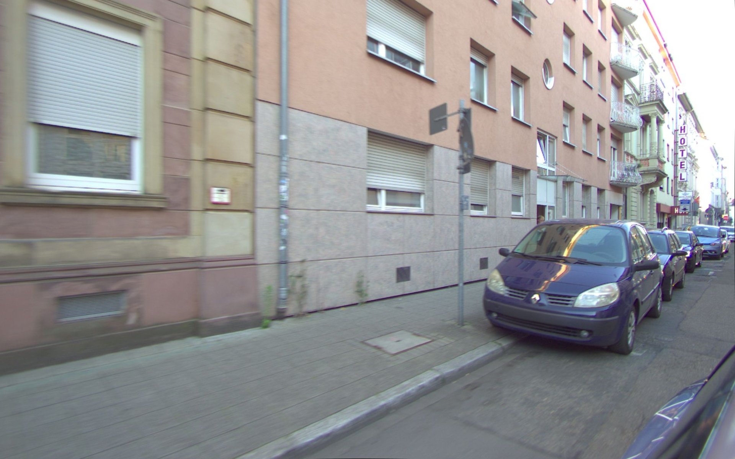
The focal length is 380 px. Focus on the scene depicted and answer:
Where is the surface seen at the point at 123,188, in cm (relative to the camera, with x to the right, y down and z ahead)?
(-277, -41, 442)

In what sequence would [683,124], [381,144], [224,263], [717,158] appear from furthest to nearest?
[717,158] → [683,124] → [381,144] → [224,263]

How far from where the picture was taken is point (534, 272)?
4858 millimetres

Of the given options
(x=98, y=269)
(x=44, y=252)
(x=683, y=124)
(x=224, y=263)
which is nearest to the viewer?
(x=44, y=252)

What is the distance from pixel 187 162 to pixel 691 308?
28.9 feet

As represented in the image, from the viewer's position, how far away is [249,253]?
16.8 feet

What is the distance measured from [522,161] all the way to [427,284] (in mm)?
5460

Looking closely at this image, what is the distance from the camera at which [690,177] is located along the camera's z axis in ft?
128

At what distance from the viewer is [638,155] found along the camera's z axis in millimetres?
22254

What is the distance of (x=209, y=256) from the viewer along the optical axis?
4707 millimetres

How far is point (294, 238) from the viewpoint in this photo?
563 centimetres

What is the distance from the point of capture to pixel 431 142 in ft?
26.8

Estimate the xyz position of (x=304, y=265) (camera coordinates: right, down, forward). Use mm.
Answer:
(-883, 589, 5751)

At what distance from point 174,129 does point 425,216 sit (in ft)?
16.1

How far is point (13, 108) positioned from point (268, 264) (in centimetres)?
309

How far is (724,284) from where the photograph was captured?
997 cm

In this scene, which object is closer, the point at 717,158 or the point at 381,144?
the point at 381,144

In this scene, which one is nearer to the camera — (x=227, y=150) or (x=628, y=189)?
(x=227, y=150)

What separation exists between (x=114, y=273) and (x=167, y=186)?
3.63 ft

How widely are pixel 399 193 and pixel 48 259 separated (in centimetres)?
567

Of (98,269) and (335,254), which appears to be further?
(335,254)

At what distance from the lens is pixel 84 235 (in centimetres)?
397

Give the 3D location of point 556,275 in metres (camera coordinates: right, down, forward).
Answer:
(2.36, 0.60, 4.63)
